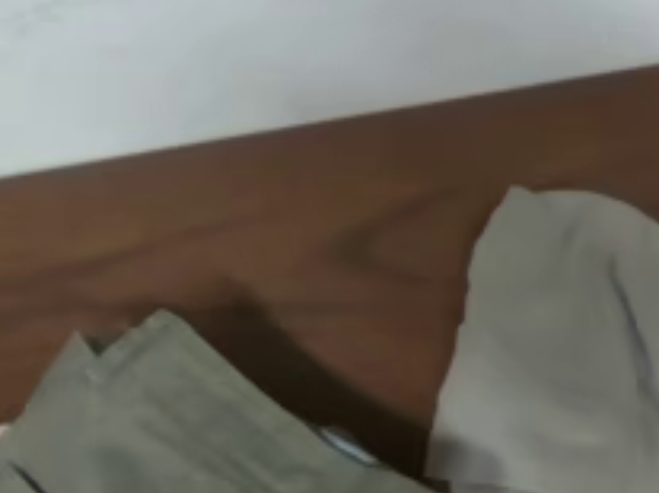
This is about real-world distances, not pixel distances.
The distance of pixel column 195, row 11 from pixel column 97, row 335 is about twenty-one centimetres.
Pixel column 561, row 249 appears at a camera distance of sixty centimetres.
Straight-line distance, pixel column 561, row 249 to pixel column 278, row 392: eighteen centimetres.
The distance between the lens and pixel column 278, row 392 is sixty centimetres.
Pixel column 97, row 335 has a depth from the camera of sixty-five centimetres.
